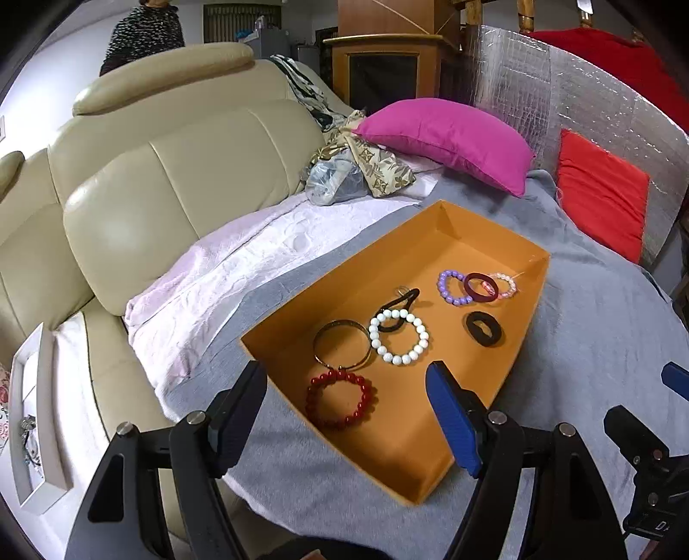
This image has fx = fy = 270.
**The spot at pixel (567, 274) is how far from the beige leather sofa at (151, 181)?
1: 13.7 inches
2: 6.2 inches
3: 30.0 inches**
3: 30.0 inches

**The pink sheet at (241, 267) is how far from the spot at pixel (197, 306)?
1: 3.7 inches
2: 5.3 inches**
1: 3.7 inches

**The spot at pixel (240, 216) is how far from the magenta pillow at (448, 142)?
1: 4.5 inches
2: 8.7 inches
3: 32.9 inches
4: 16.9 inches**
4: 16.9 inches

